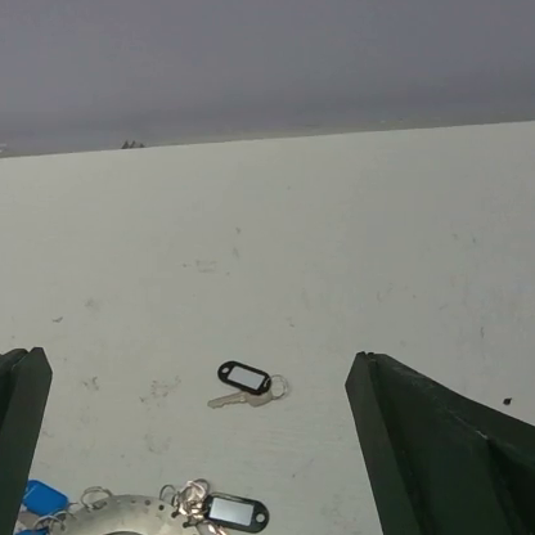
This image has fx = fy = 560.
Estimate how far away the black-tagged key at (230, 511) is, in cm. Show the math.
Physical span: about 4.6 cm
Opposite edges: (205, 507), (268, 519)
Apparent span = sqrt((268 - 205)^2 + (519 - 507)^2) = 64 px
Distance = focal length * physical span / apparent span = 560 * 4.6 / 64 = 40.2 cm
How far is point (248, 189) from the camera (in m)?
0.624
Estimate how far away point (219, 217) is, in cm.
60.7
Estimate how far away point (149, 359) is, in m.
0.506
